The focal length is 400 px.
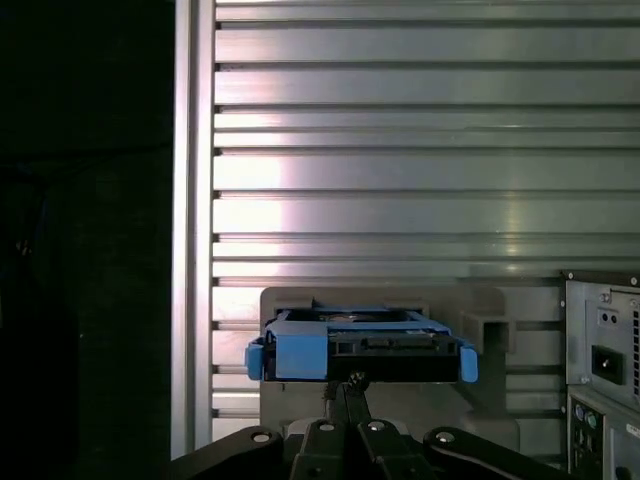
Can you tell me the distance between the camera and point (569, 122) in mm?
360

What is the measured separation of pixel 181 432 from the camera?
1.164 ft

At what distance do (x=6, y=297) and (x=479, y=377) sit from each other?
4.122ft

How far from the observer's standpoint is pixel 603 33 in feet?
1.180

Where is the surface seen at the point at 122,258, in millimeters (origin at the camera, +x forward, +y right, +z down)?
(1176, -591, 42)

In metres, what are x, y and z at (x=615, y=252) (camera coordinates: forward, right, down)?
(0.357, 0.269, 0.007)

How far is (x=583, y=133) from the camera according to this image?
0.359m

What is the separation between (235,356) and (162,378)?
0.941m

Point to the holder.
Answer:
[480, 311]

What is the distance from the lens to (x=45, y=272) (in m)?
1.178

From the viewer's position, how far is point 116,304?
117.2 centimetres

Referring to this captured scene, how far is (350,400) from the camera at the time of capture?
146mm

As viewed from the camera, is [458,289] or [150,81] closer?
[458,289]

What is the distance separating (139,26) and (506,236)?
1.300 meters

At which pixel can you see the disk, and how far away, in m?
(360, 354), 0.203 m

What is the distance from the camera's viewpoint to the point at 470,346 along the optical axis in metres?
0.200

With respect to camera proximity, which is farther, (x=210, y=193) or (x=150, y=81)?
(x=150, y=81)

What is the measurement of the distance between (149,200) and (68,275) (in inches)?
13.13

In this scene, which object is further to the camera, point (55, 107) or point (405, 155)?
point (55, 107)
